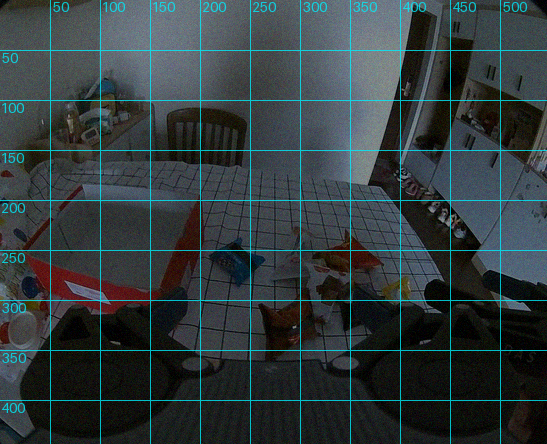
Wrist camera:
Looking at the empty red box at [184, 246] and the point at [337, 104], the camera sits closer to the empty red box at [184, 246].
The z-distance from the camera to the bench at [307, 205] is 25.2 inches.
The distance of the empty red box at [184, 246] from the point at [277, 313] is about 6.6 inches.
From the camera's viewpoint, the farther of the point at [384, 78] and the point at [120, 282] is the point at [384, 78].
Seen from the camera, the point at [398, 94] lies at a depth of 98.7 inches.
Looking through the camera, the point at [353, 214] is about 25.1 inches away.
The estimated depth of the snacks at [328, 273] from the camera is 15.6 inches.
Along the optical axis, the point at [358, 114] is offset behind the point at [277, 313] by 34.9 inches.
